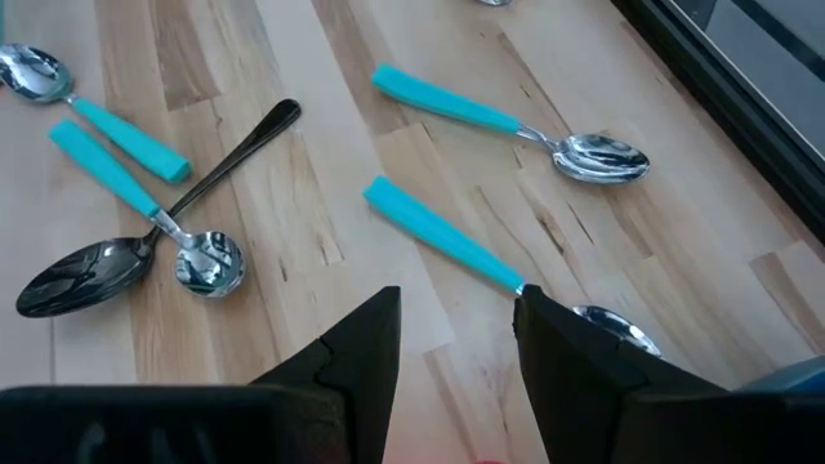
How far apart are the fingertips and the teal handle @ 410,90 (centimetres)?
22.1cm
Tell me the gap between the fingertips and the dark spoon @ 98,271. Report lengths in centimetres.
22.9cm
